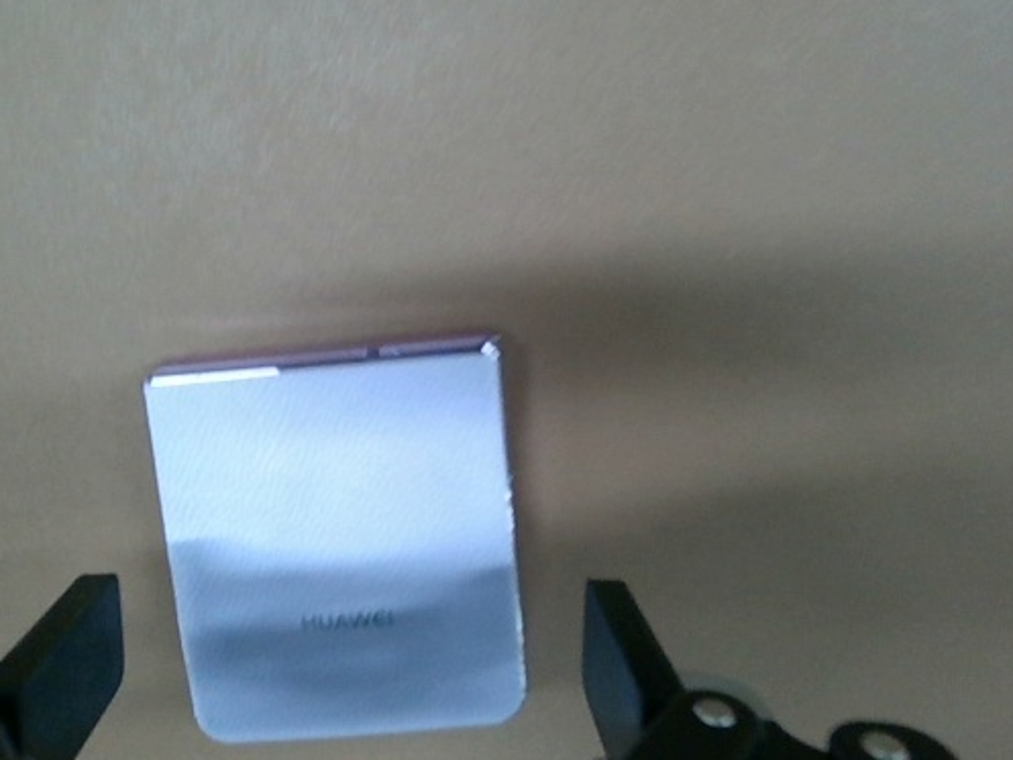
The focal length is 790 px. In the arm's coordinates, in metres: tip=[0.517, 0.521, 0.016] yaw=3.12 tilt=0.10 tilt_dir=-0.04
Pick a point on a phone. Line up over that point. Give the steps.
Phone: pixel (337, 534)
Spot straight below the gripper: (362, 593)
Gap right in the image ≈ -0.005 m
Gap up in the image ≈ 0.013 m
Image right, in the arm's axes = (cos(yaw), sin(yaw)) = (cos(3.12), sin(3.12)) = (-1.000, 0.022)
Image up, in the arm's axes = (-sin(yaw), cos(yaw)) = (-0.022, -1.000)
Move = gap right · image right + gap up · image up = -0.005 · (-1.000, 0.022) + 0.013 · (-0.022, -1.000) = (0.005, -0.013) m
Goal = tip + move = (0.517, 0.521) + (0.005, -0.013) = (0.522, 0.508) m
Length of the move = √(0.005² + (-0.013)²) = 0.014 m
Lined up already (within 0.02 m)? 0.014 < 0.02, so yes
